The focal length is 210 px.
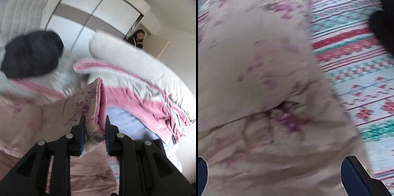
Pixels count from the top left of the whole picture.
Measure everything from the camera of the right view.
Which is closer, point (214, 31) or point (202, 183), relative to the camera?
point (202, 183)

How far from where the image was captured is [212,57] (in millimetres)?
275

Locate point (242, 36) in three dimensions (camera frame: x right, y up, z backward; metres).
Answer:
(-0.071, 0.083, -0.266)

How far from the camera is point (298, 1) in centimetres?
27.3

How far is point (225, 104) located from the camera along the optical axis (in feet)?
0.734

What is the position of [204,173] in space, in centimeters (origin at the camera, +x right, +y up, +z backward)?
(-4.9, -4.2, -10.1)

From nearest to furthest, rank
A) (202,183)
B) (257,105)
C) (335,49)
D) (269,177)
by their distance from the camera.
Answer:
(202,183) → (269,177) → (257,105) → (335,49)

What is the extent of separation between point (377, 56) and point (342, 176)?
0.587ft

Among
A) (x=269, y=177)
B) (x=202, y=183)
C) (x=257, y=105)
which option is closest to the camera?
(x=202, y=183)

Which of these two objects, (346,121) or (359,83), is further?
(359,83)

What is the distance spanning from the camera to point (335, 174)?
15.1 centimetres

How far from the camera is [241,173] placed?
0.174 metres

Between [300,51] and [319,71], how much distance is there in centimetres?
3.8

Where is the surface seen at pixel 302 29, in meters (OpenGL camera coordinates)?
(0.010, 0.086, -0.253)

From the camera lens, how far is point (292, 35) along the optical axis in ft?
0.789

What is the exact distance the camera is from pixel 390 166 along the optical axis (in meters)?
0.173

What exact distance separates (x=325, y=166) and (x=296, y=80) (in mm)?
89

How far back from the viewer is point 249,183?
167mm

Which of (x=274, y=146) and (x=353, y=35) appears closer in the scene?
(x=274, y=146)

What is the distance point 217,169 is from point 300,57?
0.144 m

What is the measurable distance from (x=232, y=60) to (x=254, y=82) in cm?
5.3

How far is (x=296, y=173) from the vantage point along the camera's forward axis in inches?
6.38

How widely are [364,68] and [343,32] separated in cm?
7.3
